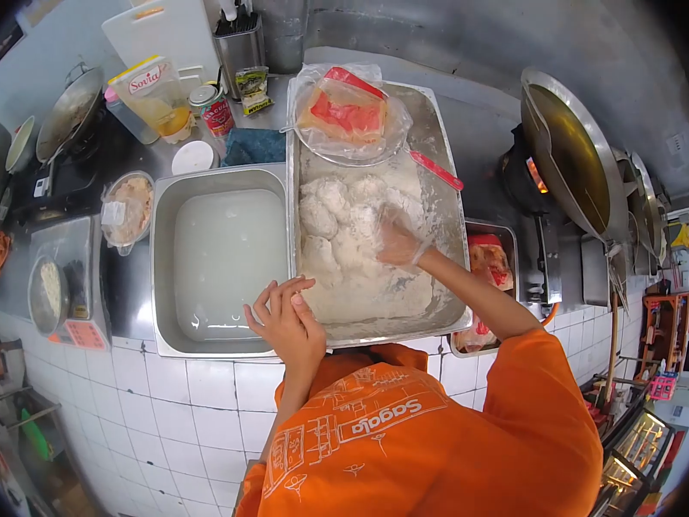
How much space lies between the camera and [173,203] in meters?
0.430

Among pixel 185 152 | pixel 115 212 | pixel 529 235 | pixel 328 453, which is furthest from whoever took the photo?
pixel 529 235

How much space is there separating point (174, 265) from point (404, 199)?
498 mm

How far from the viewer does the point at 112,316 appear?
1.469 ft

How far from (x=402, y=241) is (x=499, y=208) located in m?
0.467

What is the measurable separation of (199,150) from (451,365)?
1.643 m

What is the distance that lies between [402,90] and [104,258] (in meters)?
0.800

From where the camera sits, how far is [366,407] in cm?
26.3

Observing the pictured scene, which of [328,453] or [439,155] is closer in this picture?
[328,453]

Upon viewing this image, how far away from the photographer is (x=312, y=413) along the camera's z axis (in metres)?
0.281

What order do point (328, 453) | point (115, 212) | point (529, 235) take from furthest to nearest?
1. point (529, 235)
2. point (115, 212)
3. point (328, 453)

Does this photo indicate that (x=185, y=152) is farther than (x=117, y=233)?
Yes

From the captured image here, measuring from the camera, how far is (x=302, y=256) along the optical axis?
0.507 meters

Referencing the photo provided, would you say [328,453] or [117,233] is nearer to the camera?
[328,453]

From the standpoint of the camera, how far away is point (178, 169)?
504mm

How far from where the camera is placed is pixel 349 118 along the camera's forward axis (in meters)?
0.441

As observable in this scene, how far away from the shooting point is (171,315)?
41.9cm

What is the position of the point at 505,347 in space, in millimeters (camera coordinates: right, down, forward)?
(220, 119, 296)

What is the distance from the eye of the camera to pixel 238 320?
452 mm

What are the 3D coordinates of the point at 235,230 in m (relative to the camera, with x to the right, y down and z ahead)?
(-0.207, -0.055, 0.473)

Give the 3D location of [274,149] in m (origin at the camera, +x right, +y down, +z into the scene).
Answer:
(-0.161, -0.257, 0.568)

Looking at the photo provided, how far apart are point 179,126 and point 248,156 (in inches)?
8.51

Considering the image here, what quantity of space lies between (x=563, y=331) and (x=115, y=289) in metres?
2.902
